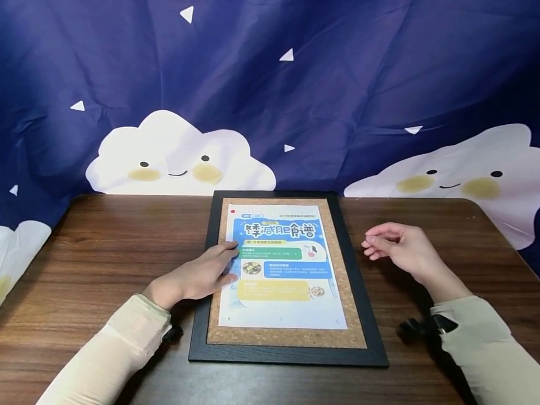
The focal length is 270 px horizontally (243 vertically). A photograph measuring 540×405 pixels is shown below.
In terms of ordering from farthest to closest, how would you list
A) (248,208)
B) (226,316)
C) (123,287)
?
(248,208)
(123,287)
(226,316)

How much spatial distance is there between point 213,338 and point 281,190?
395mm

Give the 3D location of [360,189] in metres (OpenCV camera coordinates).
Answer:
(0.221, -0.036, 0.690)

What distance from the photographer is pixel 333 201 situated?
2.210ft

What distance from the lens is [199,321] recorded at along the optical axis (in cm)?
44.9

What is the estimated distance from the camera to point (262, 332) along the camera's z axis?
44.4cm

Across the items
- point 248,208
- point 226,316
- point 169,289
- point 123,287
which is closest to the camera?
point 169,289

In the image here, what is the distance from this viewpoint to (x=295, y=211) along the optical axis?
2.107 ft

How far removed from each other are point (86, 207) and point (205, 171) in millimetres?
336

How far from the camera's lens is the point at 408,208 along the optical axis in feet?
2.345

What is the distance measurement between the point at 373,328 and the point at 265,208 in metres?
0.336

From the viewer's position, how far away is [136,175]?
0.608 metres

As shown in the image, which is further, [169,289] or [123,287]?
[123,287]

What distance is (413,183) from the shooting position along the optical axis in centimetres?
66.5

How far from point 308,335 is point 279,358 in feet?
0.202

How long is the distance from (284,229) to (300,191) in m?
0.133

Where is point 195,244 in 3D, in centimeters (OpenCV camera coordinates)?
(-16.2, 10.1, 57.4)

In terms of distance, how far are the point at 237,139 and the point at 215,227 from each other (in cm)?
22.0

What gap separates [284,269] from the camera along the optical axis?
532mm

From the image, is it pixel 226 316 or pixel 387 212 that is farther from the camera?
pixel 387 212

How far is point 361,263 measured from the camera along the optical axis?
55.7cm

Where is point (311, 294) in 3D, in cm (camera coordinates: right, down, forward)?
(7.5, 18.5, 49.9)
